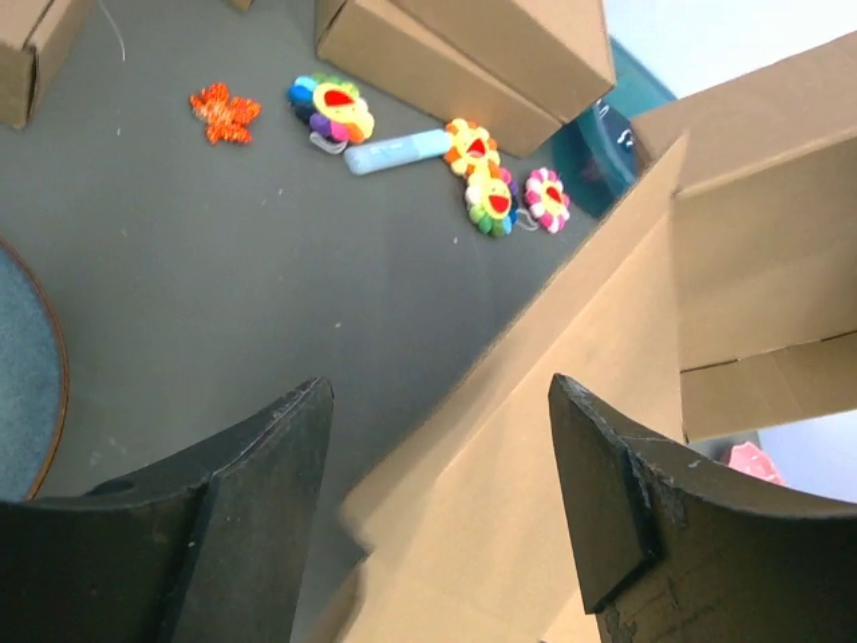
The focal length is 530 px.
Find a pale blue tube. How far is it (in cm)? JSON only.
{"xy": [382, 154], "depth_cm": 43.8}
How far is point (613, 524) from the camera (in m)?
0.093
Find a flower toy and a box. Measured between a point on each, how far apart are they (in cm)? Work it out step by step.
Flower toy: at (328, 103), depth ≈ 41.4 cm
Box: at (370, 39), depth ≈ 43.6 cm
Difference in the image plane ≈ 7.0 cm
Depth difference = 43.6 - 41.4 = 2.2 cm
Total distance = √(difference in the image plane² + depth difference²) = √(7.0² + 2.2²) = 7.3 cm
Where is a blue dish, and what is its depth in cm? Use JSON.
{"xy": [34, 365], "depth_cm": 23.8}
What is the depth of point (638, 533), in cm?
8.2
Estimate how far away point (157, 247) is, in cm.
31.2
